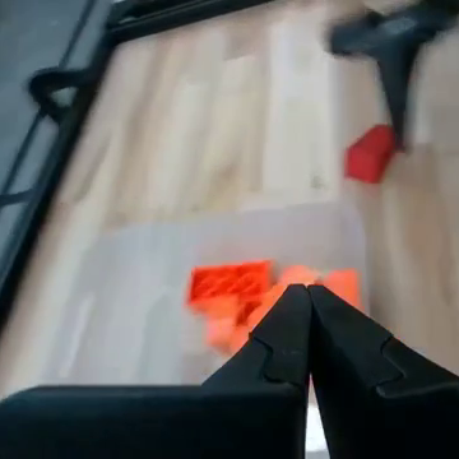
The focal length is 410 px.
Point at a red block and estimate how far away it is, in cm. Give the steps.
Location: (369, 157)
Edges: (350, 145), (389, 158)
Size in pixels = sqrt((389 - 350)**2 + (158 - 145)**2) = 41 px
True size ~ 3.6 cm
Distance from the camera = focal length * true size / size in pixels = 410 * 3.6 / 41 = 36.0 cm
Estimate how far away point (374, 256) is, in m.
0.314
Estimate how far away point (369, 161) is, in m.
0.345
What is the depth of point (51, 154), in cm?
48.9
